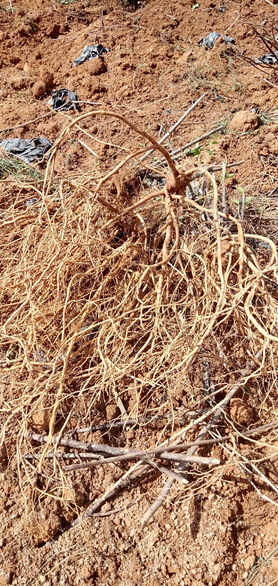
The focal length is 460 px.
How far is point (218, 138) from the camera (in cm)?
160.0
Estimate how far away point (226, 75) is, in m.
1.828
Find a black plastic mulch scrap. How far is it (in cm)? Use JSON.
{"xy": [213, 39], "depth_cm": 192.5}
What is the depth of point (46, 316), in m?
1.221
